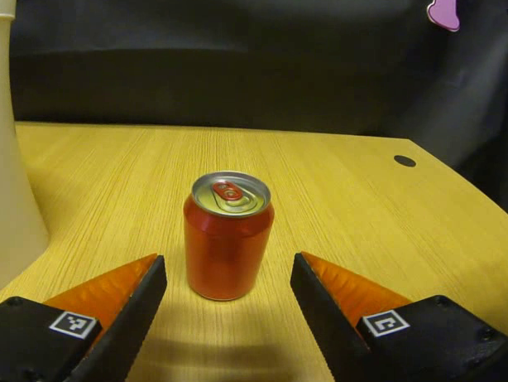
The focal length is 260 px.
Does the width of the pop can exceed 3cm?
yes

The pop can — depth (cm)? No need to be exact.
~15cm

